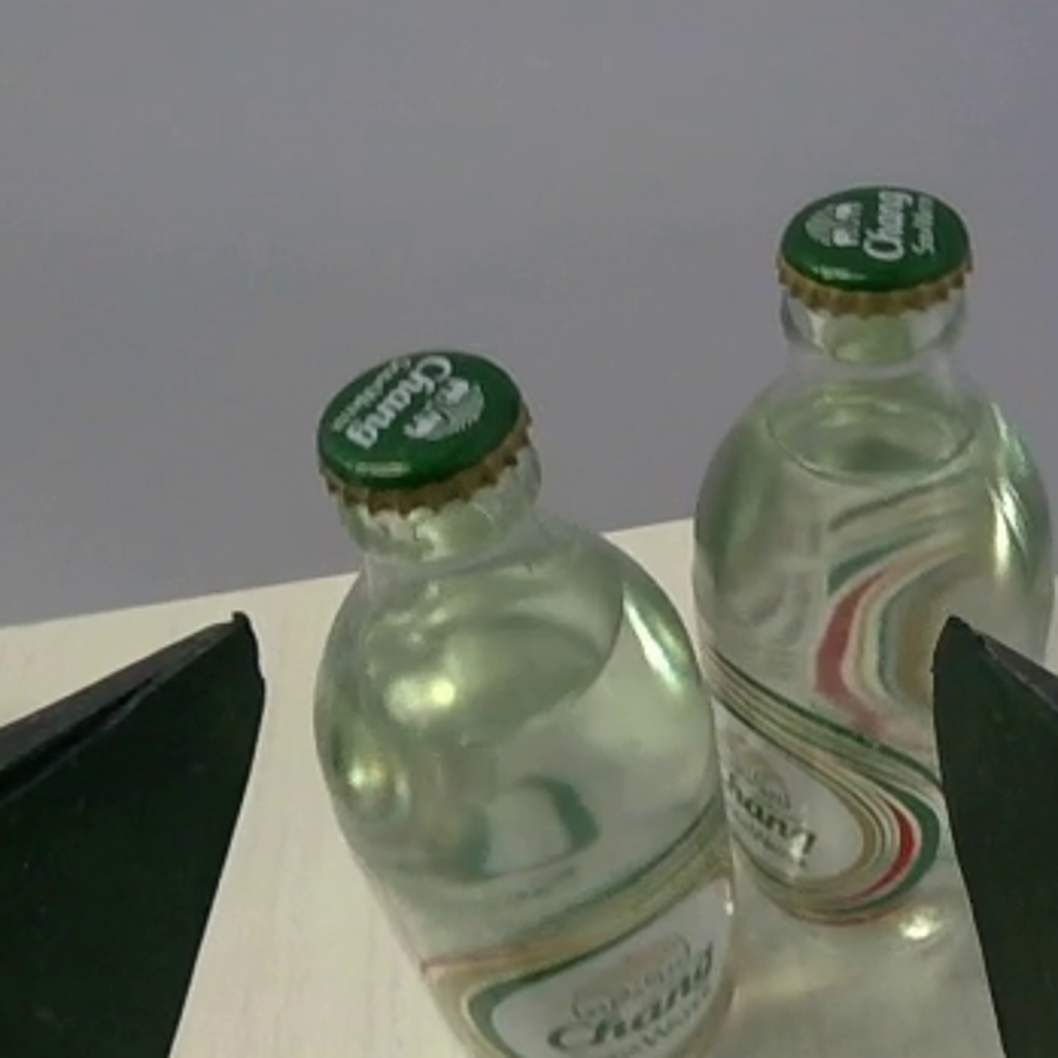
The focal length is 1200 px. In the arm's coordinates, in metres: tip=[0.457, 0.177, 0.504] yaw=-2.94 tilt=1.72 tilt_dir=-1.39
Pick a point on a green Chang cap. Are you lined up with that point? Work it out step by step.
Green Chang cap: at (421, 430)
Spot straight below the gripper: (641, 857)
Error right in the image ≈ -0.016 m
Error up in the image ≈ 0.015 m
Image right, in the arm's axes = (cos(yaw), sin(yaw)) = (cos(-2.94), sin(-2.94)) = (-0.980, -0.200)
Image up, in the arm's axes = (-sin(yaw), cos(yaw)) = (0.200, -0.980)
Move = error right × image right + error up × image up = -0.016 × (-0.980, -0.200) + 0.015 × (0.200, -0.980) = (0.019, -0.011) m
Target = tip + move = (0.457, 0.177) + (0.019, -0.011) = (0.476, 0.166) m
Length of the move = √(0.019² + (-0.011)²) = 0.022 m
Lined up (within 0.02 m)? 0.022 ≥ 0.02, so no
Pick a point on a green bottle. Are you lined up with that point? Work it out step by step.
Green bottle: at (518, 743)
Spot straight below the gripper: (641, 857)
Error right in the image ≈ -0.013 m
Error up in the image ≈ 0.002 m
Image right, in the arm's axes = (cos(yaw), sin(yaw)) = (cos(-2.94), sin(-2.94)) = (-0.980, -0.200)
Image up, in the arm's axes = (-sin(yaw), cos(yaw)) = (0.200, -0.980)
Move = error right × image right + error up × image up = -0.013 × (-0.980, -0.200) + 0.002 × (0.200, -0.980) = (0.013, 0.001) m
Target = tip + move = (0.457, 0.177) + (0.013, 0.001) = (0.470, 0.178) m
Length of the move = √(0.013² + 0.001²) = 0.013 m
Lined up (within 0.02 m)? 0.013 < 0.02, so yes
